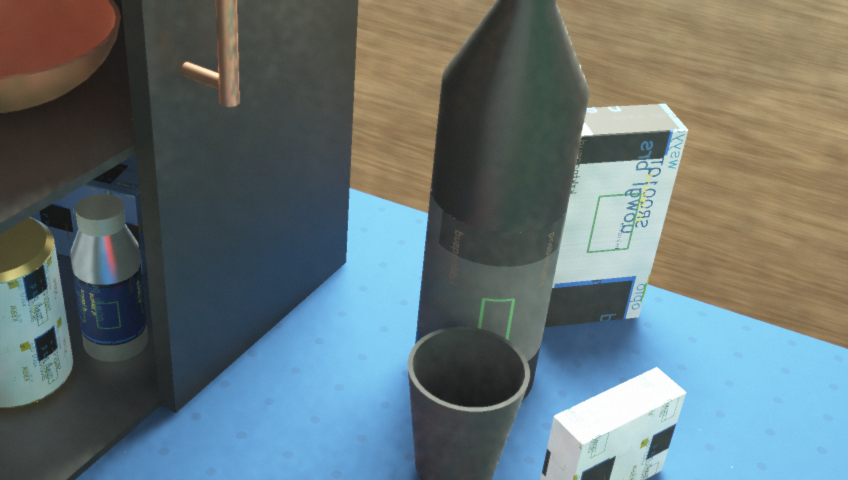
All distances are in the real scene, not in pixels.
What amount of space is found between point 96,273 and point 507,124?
28.9 centimetres

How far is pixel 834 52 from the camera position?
3.170 feet

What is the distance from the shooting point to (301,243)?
76.4cm

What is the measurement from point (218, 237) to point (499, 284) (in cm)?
18.0

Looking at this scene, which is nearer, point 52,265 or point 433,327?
point 52,265

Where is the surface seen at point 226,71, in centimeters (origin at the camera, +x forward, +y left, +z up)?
(55.2, 10.4, 8.9)

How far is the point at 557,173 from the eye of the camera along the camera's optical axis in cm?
61.7

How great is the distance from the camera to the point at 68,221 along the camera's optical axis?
0.79 metres

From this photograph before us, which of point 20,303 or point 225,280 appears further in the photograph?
point 225,280

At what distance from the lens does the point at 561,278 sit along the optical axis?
775 millimetres

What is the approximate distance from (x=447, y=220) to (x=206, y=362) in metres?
0.20

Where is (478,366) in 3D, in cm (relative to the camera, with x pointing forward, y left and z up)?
(67.1, -3.5, -8.1)

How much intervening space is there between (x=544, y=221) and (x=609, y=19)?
469 millimetres

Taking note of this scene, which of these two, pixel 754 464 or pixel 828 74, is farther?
pixel 828 74

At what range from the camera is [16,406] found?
0.68 metres

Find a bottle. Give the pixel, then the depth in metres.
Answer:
[108, 280], 0.684 metres

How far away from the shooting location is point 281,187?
711 mm

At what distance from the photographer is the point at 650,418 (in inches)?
25.24
